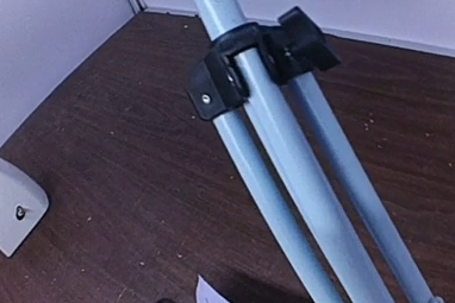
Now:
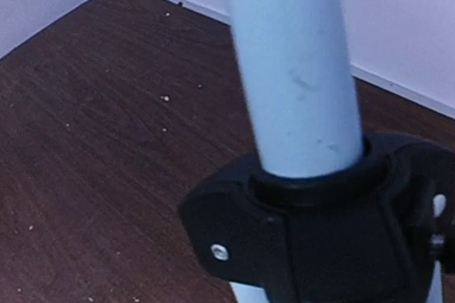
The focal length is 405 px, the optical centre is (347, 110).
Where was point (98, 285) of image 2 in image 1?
[147, 251]
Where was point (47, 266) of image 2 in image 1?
[104, 245]
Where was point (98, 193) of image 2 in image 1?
[142, 178]
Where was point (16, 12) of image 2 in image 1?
[53, 55]
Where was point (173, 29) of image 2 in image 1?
[192, 37]
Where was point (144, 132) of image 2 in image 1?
[177, 123]
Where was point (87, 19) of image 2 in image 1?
[117, 47]
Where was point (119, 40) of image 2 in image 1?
[147, 57]
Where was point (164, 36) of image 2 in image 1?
[185, 44]
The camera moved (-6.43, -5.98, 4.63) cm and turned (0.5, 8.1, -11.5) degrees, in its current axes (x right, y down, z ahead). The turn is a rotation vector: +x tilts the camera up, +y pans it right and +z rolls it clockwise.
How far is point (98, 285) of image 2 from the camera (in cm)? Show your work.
Match in image 1: (147, 251)
Lens distortion: too large to triangulate
Estimated depth ≈ 30.6 cm
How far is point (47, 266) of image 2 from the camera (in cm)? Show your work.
Match in image 1: (104, 245)
Lens distortion: too large to triangulate
Estimated depth ≈ 30.7 cm
